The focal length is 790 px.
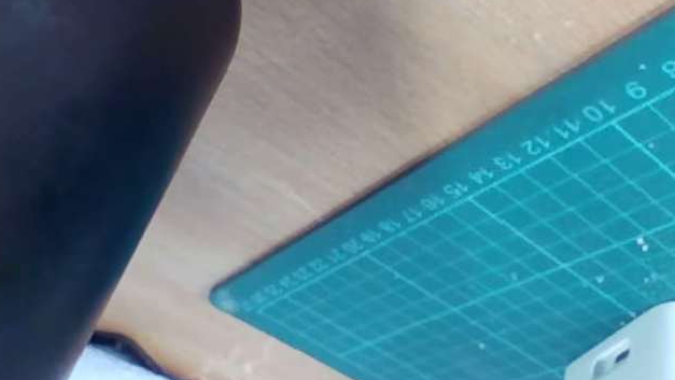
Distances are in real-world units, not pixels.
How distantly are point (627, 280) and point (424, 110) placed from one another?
12.3cm

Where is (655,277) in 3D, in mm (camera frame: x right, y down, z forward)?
(135, 37, 326)

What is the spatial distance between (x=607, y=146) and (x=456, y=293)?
126 millimetres

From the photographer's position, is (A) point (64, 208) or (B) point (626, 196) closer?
(A) point (64, 208)

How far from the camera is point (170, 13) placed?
0.636ft

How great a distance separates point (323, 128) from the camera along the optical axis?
316mm

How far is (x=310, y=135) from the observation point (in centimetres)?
32.0

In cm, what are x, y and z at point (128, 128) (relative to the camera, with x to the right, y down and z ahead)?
(-4.5, -1.3, 18.0)

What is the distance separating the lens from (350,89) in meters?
0.294

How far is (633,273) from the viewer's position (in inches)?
12.91

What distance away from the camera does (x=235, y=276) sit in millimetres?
426

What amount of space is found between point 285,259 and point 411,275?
0.211 feet

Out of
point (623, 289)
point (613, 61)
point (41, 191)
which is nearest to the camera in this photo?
point (41, 191)

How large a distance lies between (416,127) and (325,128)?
1.49 inches

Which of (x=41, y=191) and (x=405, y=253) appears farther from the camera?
(x=405, y=253)

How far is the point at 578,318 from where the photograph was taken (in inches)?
14.43

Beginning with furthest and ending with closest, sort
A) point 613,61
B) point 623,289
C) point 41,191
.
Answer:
point 623,289 > point 613,61 > point 41,191

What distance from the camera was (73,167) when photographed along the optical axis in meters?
0.166

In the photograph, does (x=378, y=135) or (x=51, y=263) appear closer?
(x=51, y=263)

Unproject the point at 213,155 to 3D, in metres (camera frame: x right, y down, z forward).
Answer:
(-0.053, -0.015, 0.349)

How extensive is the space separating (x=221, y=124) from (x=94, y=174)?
16.2 centimetres

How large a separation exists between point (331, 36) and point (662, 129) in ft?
0.384

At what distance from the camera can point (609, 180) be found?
290 millimetres
